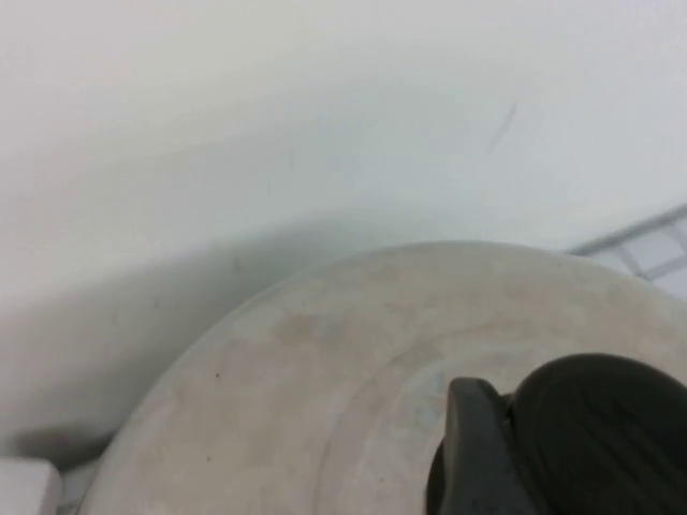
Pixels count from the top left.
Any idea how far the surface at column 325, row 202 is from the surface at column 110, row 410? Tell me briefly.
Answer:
~18.5 centimeters
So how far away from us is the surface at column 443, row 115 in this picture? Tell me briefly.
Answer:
30.8 centimeters, roughly.
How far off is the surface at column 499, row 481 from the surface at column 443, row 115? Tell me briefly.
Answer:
Estimated: 25.1 centimeters.
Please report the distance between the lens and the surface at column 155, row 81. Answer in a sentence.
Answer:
I'd estimate 22.6 centimeters.
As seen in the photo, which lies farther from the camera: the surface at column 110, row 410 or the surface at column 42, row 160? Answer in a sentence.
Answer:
That would be the surface at column 110, row 410.
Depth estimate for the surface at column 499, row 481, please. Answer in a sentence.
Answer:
I'd say 7.9 centimeters.
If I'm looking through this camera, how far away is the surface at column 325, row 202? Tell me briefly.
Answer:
Roughly 32.1 centimeters from the viewpoint.
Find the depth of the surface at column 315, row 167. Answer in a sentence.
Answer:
The surface at column 315, row 167 sits about 29.8 centimeters away.
